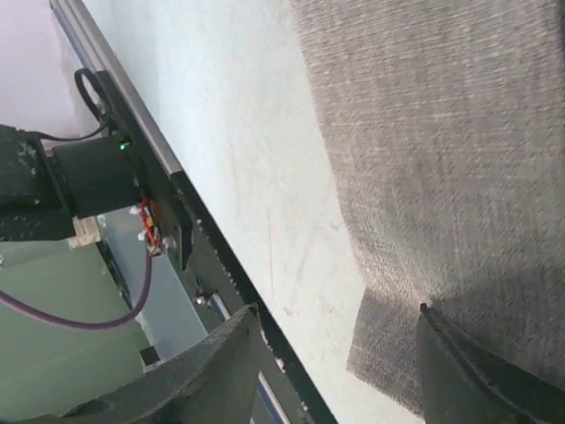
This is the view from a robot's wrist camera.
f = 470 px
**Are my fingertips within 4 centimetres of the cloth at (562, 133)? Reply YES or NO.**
NO.

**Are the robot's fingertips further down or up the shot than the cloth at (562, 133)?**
Down.

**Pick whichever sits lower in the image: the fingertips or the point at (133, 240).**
The fingertips.

